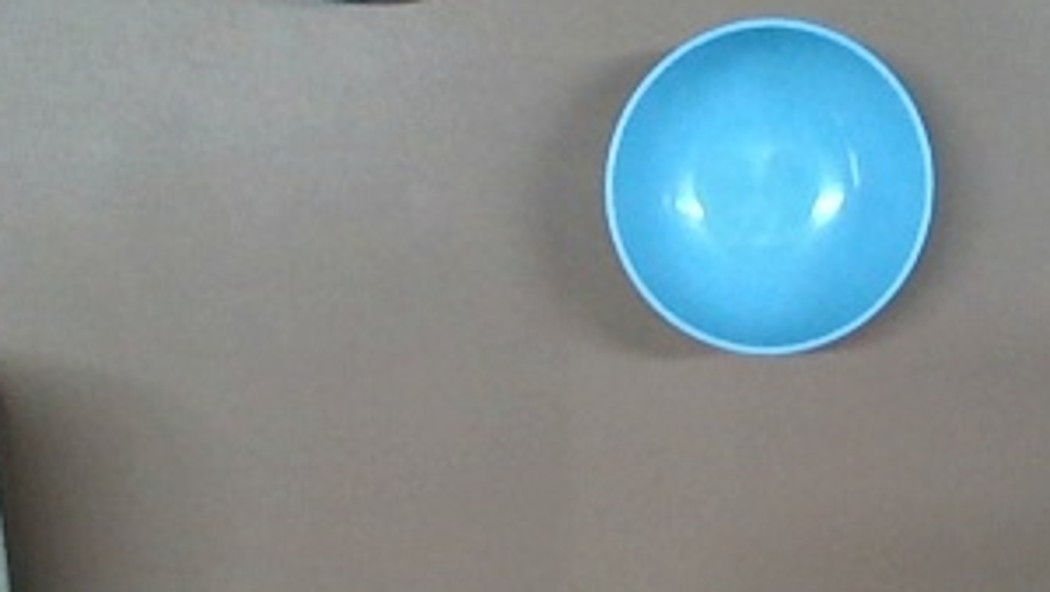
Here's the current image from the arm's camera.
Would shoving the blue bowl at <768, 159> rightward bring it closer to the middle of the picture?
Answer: No
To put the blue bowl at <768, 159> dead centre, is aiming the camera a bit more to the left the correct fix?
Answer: No
